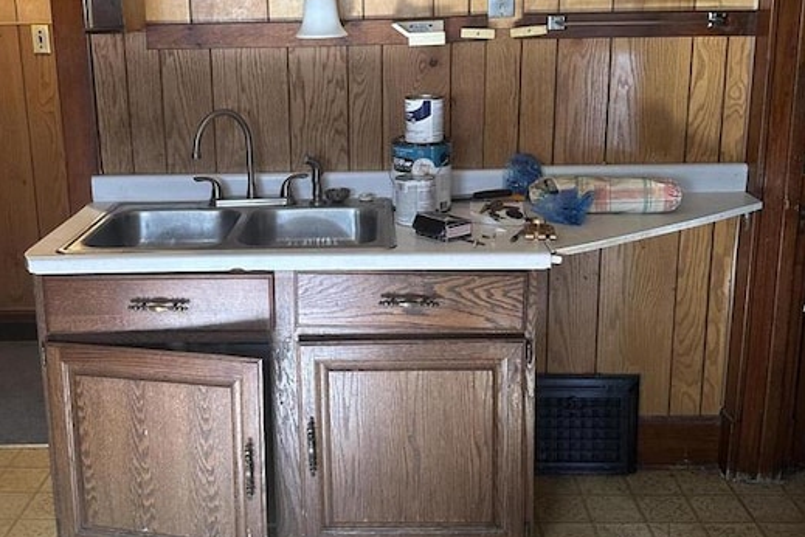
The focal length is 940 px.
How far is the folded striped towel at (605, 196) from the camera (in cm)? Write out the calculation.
Opposite edges: (529, 192), (682, 196)
Physical span ≈ 39.0 cm
Apparent span = √((682 - 529)² + (196 - 192)²) = 153 px
Depth = focal length · physical span / apparent span = 940 · 39.0 / 153 = 239.6 cm
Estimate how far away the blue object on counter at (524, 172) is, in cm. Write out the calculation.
Opposite edges: (524, 153), (524, 196)
Physical span ≈ 11.8 cm
Apparent span = 196 - 153 = 43 px
Depth = focal length · physical span / apparent span = 940 · 11.8 / 43 = 258.0 cm
